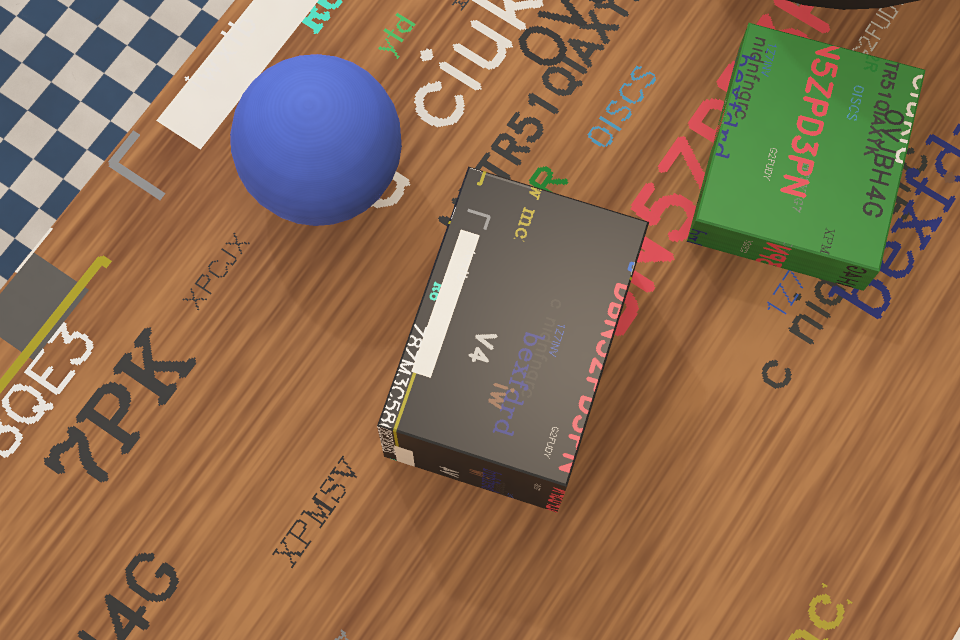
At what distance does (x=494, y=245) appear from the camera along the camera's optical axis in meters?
0.562

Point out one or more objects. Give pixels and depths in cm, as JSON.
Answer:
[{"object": "box", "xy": [807, 157], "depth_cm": 60.7}]

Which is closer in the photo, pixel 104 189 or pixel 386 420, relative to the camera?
pixel 386 420

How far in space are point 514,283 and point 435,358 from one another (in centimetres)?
4.0

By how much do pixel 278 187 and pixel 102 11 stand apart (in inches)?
32.26

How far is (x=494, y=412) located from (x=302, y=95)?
139 mm

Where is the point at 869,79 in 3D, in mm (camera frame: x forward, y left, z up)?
(617, -157, 97)

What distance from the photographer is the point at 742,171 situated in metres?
0.605

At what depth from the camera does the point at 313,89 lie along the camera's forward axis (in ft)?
1.867

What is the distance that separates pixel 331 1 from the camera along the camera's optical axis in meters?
0.653

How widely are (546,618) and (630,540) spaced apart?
0.044 m

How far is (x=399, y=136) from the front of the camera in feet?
1.944

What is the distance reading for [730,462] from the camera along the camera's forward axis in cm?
59.8

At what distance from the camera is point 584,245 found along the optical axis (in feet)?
1.847

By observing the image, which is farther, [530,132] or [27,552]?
[530,132]

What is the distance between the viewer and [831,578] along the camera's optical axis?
23.05 inches

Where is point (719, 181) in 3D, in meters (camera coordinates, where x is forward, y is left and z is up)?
(0.604, -0.095, 0.055)

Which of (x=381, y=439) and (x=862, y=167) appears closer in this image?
(x=381, y=439)
